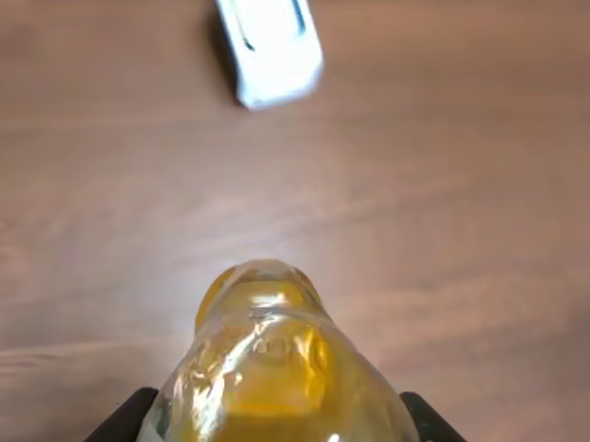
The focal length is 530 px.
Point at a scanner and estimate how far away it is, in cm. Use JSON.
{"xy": [267, 30], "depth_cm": 52.8}
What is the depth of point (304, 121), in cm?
59.6
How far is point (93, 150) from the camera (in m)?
0.528
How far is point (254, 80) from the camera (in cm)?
52.7
